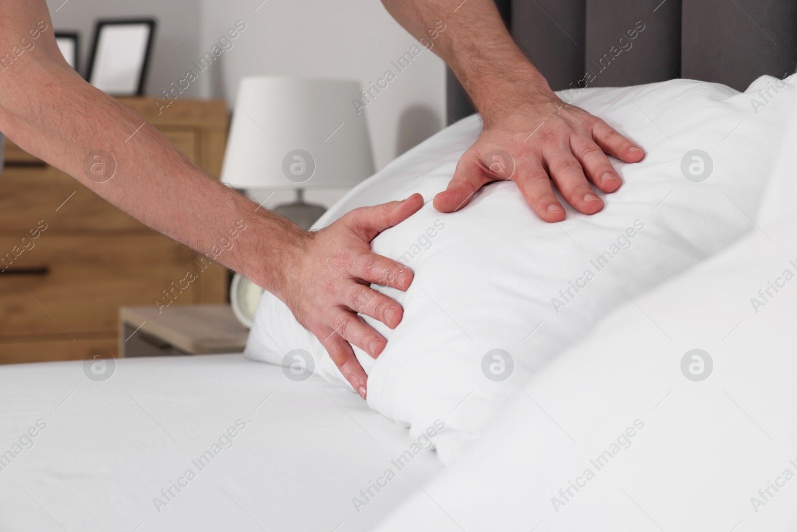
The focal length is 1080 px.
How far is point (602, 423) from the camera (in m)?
0.809
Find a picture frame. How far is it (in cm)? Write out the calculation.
Pixel: (121, 56)
Opposite edges: (109, 93), (132, 18)
Span in pixels = sqrt((132 - 109)^2 + (93 - 18)^2) = 78 px
Actual span ≈ 18.0 cm
Distance from the camera = focal length * actual span / span in pixels = 1080 * 18.0 / 78 = 249.2 cm
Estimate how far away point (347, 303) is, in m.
1.051
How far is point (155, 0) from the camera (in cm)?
262.3
